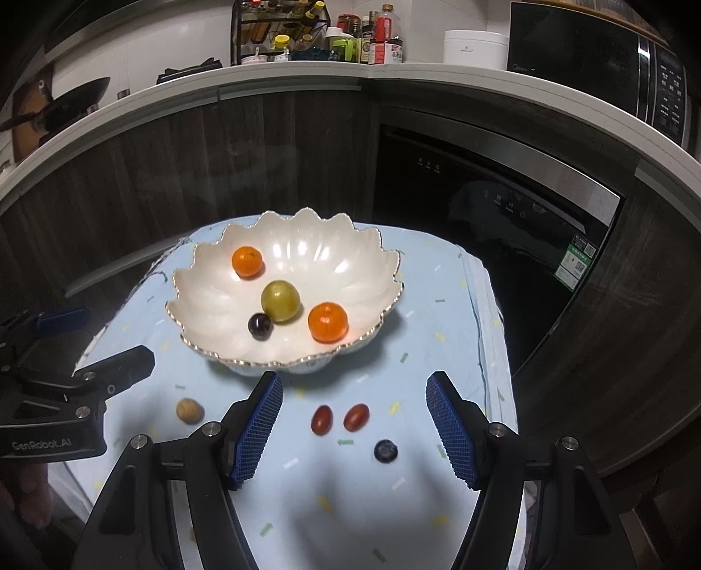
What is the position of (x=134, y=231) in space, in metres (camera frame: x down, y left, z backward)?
(-0.180, 0.536, -0.488)

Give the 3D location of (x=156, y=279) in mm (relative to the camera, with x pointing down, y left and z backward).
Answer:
(-44, 335, -372)

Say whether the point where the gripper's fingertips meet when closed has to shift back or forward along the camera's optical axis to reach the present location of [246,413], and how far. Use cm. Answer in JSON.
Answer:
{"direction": "back", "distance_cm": 4.5}

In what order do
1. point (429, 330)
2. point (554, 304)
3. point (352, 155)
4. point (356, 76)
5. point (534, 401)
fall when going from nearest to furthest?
point (429, 330) < point (554, 304) < point (534, 401) < point (356, 76) < point (352, 155)

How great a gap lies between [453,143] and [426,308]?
34.0 centimetres

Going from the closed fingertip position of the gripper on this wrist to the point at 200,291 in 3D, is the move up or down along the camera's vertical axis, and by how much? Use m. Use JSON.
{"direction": "up", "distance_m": 0.054}

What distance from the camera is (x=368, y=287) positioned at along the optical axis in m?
0.35

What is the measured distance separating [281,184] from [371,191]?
262 millimetres

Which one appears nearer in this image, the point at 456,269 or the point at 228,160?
the point at 456,269

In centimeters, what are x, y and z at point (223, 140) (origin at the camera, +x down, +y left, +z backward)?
(-36.9, 29.4, -48.0)

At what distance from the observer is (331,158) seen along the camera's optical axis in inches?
25.43

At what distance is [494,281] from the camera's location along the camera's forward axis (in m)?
0.48

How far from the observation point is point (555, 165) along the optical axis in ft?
0.90

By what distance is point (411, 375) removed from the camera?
0.920 feet

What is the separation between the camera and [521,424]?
0.49 m

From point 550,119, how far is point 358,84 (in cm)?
48.5

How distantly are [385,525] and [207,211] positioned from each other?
695 mm

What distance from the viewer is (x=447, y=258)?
420 millimetres

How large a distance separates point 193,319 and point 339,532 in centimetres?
26.9

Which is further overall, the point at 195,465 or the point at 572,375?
the point at 572,375

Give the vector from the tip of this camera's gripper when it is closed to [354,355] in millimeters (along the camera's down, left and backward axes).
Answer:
(20, 0, -170)

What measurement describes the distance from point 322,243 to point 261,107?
0.39 meters

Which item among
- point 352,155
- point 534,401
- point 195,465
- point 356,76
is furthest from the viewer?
point 352,155

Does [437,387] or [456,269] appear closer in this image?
[437,387]

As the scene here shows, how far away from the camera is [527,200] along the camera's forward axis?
13.68 inches

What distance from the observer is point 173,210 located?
0.52 meters

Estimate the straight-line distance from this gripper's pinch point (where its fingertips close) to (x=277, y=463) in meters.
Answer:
0.15
